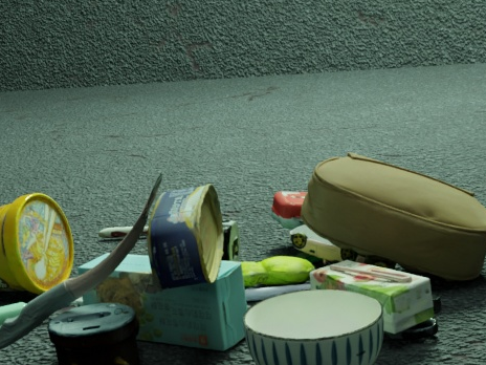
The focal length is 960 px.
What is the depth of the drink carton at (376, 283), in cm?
91.1
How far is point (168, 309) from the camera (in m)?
0.928
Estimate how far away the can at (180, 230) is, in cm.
88.8
